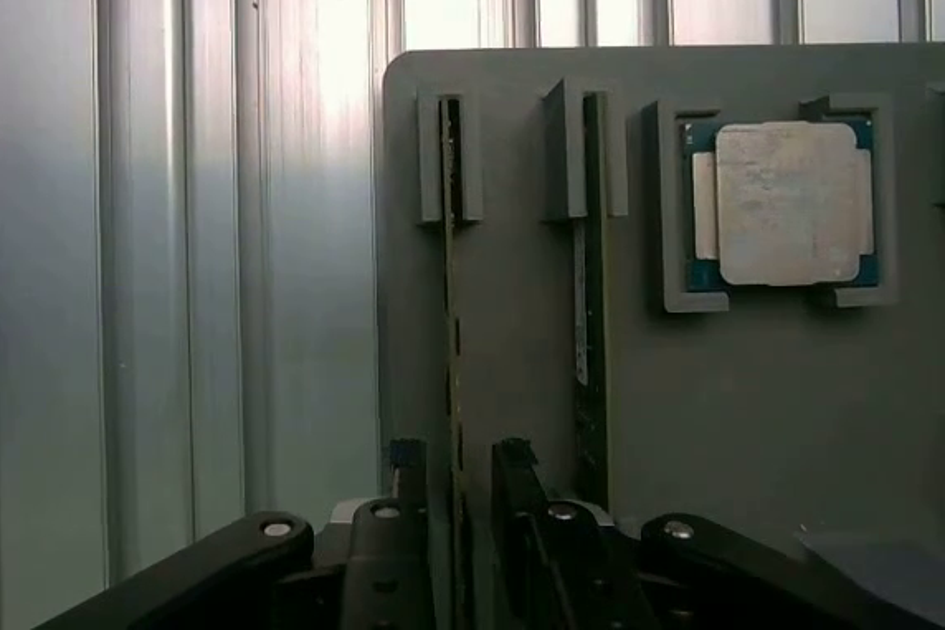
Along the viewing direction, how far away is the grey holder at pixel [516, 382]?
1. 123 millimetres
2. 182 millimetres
2
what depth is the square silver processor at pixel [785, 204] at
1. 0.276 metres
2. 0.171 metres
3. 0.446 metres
2
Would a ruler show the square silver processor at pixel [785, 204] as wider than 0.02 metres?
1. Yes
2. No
1
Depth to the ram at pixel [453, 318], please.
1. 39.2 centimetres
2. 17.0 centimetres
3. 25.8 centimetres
2
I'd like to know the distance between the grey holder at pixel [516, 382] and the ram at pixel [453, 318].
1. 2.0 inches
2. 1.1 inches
2
